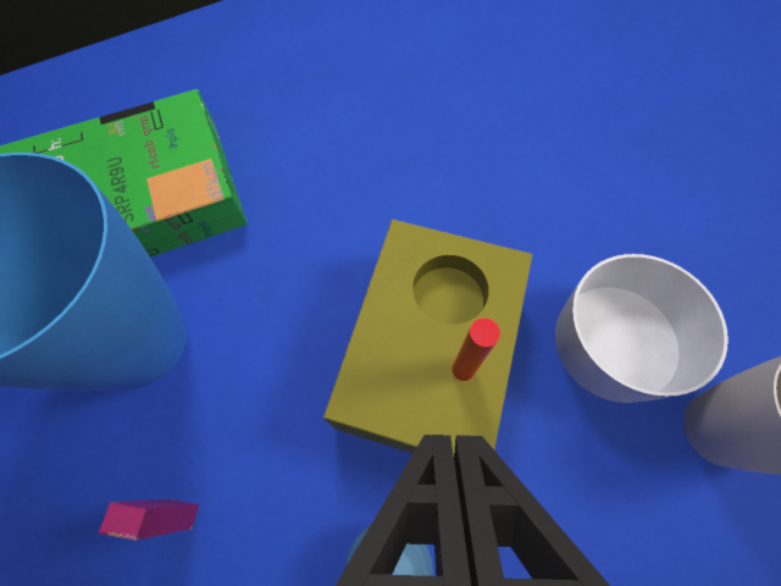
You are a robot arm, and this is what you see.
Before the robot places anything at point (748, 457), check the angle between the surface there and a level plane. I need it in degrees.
85
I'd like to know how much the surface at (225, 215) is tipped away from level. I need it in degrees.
90
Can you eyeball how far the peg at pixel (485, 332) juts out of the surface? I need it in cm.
5.7
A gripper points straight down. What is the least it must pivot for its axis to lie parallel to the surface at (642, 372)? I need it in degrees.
90
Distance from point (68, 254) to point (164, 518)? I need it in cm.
14.4
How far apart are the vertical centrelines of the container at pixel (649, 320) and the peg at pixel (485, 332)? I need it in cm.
10.1
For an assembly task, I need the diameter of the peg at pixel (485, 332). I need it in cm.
1.1
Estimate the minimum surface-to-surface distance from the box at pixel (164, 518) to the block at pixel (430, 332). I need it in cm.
7.8
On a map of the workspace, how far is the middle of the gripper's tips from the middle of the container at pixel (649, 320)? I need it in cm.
14.0
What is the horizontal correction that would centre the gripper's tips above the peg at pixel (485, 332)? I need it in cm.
5.1
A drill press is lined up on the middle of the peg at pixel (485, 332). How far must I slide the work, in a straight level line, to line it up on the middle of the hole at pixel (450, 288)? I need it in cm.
4.3
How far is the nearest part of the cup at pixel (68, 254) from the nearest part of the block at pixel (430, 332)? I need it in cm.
9.1
